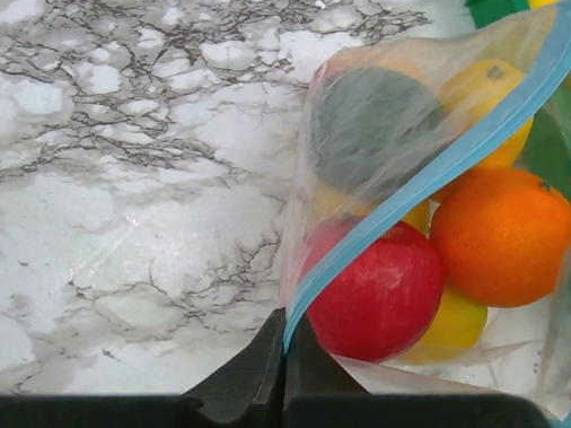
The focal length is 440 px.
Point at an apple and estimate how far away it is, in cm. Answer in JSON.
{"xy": [380, 303], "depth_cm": 19.9}
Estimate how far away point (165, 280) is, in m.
0.311
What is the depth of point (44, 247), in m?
0.299
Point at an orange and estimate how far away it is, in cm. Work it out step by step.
Location: (501, 229)
Edges: (435, 213), (562, 258)
Apparent size = √((562 - 435)² + (258 - 213)²) = 135 px
Actual size ≈ 6.4 cm
Depth = focal length × actual size / apparent size = 440 × 6.4 / 135 = 20.9 cm
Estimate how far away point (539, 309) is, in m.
0.356
